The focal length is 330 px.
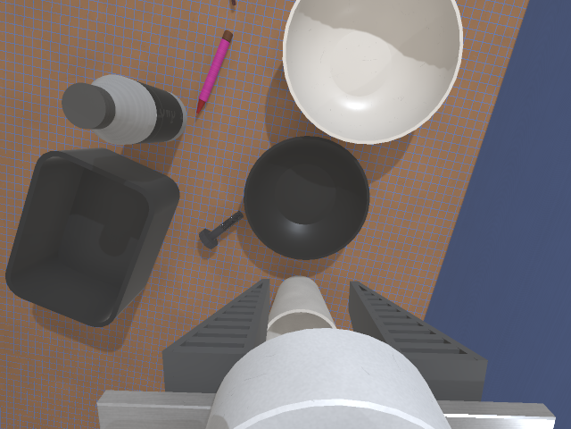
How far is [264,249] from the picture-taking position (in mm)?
399

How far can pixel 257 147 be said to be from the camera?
0.37 metres

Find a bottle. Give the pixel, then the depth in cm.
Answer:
(125, 111), 24.9 cm

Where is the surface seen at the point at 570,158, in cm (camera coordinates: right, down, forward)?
(55.1, -10.8, 64.5)

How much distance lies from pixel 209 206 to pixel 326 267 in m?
0.16

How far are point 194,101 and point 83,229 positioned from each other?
0.20m

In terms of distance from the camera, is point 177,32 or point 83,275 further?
point 83,275

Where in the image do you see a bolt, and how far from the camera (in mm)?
[219, 231], 377 mm

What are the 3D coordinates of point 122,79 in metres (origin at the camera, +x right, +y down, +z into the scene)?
(-0.126, -0.105, 0.259)

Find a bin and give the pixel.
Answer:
[89,233]

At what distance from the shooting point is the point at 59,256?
1.321ft

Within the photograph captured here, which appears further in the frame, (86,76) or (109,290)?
(109,290)

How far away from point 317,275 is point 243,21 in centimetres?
29.1

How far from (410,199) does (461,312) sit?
2.194 feet

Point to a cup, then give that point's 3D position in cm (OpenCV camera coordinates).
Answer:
(295, 300), at (1.0, 8.4, 32.7)

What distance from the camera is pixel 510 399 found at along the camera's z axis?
0.68 meters

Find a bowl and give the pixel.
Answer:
(306, 197)

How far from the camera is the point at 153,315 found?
42.2 cm

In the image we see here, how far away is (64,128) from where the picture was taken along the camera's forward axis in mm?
370

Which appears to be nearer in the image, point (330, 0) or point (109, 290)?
point (330, 0)

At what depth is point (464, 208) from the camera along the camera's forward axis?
38.47 inches

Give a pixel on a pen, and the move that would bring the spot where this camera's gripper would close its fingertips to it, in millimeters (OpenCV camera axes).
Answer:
(214,70), offset (-86, -191, 167)

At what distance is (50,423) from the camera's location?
46.4cm
